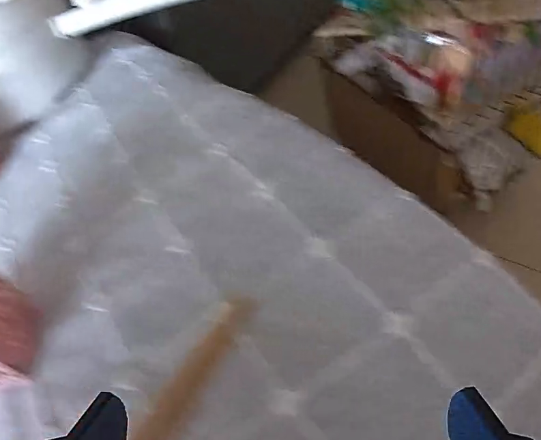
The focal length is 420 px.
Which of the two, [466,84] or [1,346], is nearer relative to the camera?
[1,346]

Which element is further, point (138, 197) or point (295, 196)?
point (138, 197)

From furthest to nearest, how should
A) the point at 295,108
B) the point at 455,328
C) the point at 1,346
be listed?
the point at 295,108
the point at 1,346
the point at 455,328

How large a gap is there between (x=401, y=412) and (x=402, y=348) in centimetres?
3.5

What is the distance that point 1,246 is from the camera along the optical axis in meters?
0.346

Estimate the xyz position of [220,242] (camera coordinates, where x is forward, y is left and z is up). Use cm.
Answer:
(28.3, 3.4, -1.5)

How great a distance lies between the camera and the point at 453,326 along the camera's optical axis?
8.15 inches

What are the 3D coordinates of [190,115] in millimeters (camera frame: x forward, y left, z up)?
(391, 76, 101)

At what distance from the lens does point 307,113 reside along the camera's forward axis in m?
0.846

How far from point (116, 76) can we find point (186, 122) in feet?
0.594

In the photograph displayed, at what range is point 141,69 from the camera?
1.582 feet

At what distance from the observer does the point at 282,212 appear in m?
0.286

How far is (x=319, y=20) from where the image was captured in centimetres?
105.2

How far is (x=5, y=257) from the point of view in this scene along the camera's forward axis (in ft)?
1.095

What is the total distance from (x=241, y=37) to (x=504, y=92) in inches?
20.94

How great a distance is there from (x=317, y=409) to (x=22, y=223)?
32.4cm

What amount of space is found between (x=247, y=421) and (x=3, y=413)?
0.187 meters

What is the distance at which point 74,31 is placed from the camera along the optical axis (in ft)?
1.462

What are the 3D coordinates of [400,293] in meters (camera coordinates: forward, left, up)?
(0.227, -0.074, -0.040)

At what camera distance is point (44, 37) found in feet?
1.394

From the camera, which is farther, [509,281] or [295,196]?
[295,196]

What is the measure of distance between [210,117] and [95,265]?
17.0cm

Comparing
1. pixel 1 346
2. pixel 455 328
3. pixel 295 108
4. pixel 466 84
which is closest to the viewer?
pixel 455 328
